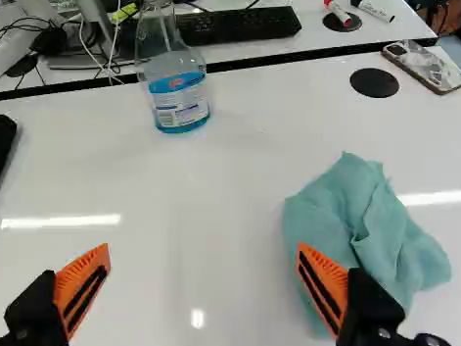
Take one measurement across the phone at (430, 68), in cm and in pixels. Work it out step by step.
Actual span ≈ 16.0 cm
Edges: (393, 43), (459, 88)
Span in pixels = √((459 − 393)² + (88 − 43)²) = 80 px
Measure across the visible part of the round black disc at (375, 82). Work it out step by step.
Actual span ≈ 9.0 cm
Edges: (350, 82), (397, 82)
Span in pixels = 397 − 350 = 47 px
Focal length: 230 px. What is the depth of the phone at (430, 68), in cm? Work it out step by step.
Depth = focal length × actual span ÷ span in pixels = 230 × 16.0 ÷ 80 = 46.0 cm
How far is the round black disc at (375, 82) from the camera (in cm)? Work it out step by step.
Depth = focal length × actual span ÷ span in pixels = 230 × 9.0 ÷ 47 = 44.0 cm
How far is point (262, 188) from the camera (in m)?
0.378
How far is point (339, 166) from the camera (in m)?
0.355
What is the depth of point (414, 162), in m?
0.377
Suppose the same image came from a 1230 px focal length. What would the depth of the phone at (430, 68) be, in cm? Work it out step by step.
Depth = focal length × actual span ÷ span in pixels = 1230 × 16.0 ÷ 80 = 246.0 cm
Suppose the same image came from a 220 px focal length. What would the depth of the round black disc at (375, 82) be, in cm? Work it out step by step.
Depth = focal length × actual span ÷ span in pixels = 220 × 9.0 ÷ 47 = 42.1 cm
